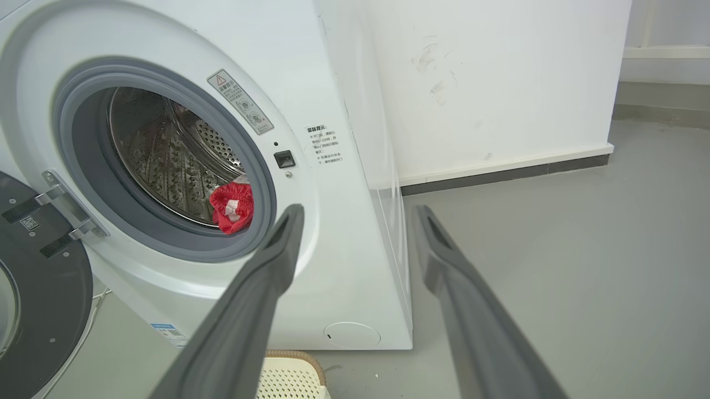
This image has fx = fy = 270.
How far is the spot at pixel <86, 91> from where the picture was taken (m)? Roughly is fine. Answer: It's 0.33 metres away.
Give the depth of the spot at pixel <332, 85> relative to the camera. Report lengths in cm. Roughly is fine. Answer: 27 centimetres from the camera.
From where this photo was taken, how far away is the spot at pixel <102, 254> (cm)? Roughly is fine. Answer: 50 centimetres.
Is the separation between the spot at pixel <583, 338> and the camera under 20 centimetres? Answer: No.
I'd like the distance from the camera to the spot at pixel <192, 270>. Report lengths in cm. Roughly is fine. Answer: About 52 centimetres.
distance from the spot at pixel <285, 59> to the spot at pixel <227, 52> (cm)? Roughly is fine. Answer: Around 6 centimetres.
